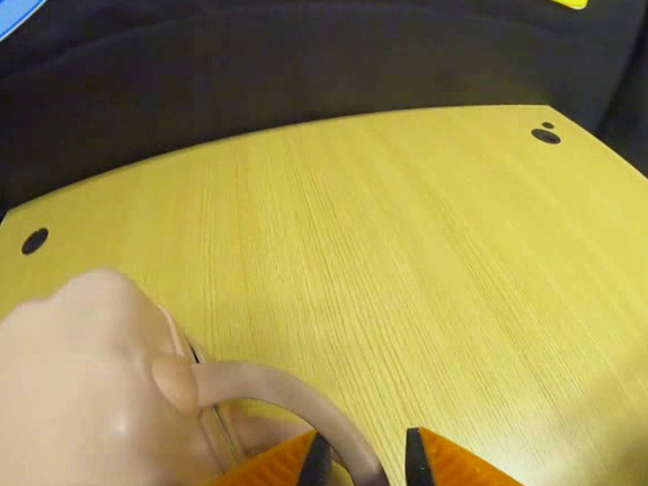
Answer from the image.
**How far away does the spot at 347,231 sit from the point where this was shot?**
About 413 mm from the camera.

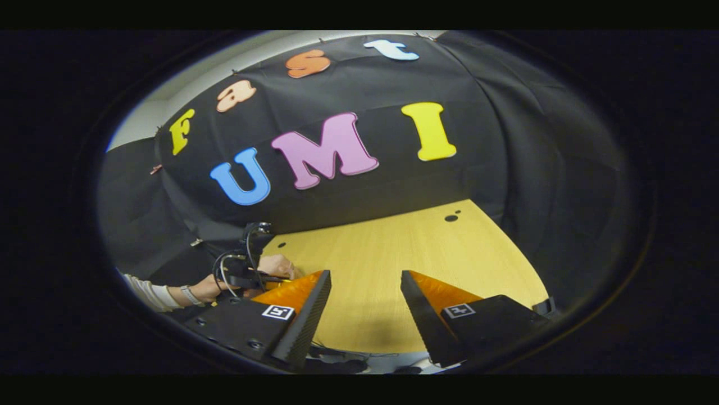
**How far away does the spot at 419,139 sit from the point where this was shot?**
About 565 mm from the camera.

